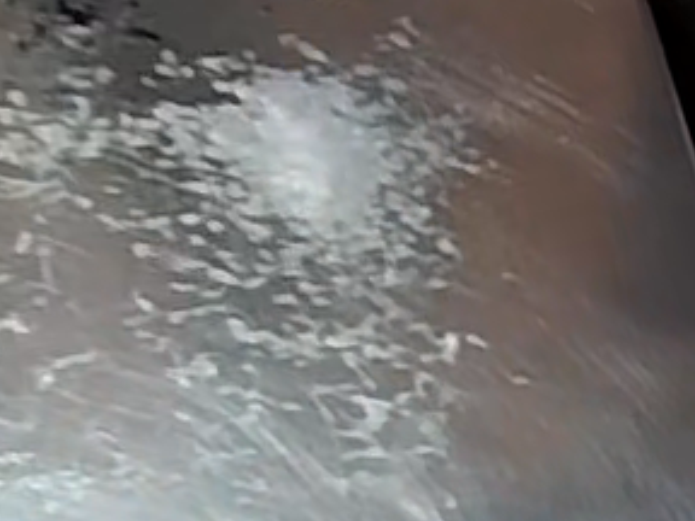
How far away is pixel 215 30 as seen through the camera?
1.089 feet

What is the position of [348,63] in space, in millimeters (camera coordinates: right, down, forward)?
(1, -47, 325)

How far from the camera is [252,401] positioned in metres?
0.26

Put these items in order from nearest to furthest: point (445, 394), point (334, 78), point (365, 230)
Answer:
1. point (445, 394)
2. point (365, 230)
3. point (334, 78)

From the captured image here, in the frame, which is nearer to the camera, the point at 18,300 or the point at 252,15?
the point at 18,300

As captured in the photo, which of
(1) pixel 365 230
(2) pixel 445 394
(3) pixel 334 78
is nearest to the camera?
(2) pixel 445 394

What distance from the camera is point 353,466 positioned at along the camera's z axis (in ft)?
0.83

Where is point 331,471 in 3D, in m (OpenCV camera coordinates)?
(-0.003, 0.039, 0.252)

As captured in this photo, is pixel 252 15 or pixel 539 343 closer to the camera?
pixel 539 343

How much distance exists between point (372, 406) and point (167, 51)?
11.3 centimetres

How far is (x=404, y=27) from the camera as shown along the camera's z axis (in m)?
0.33

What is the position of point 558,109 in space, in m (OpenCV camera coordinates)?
(0.050, -0.036, 0.315)

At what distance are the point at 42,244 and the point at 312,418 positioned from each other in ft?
0.24

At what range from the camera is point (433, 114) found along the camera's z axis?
0.31m

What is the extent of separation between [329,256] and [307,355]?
0.03 metres

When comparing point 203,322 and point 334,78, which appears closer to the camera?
point 203,322

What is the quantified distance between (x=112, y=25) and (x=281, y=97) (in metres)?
0.05

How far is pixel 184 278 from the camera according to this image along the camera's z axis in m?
0.28

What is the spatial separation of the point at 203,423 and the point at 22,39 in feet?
0.39

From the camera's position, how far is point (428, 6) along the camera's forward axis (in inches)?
13.41

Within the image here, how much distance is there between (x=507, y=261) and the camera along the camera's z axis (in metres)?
0.28

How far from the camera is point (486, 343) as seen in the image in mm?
271

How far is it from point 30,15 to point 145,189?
0.219ft
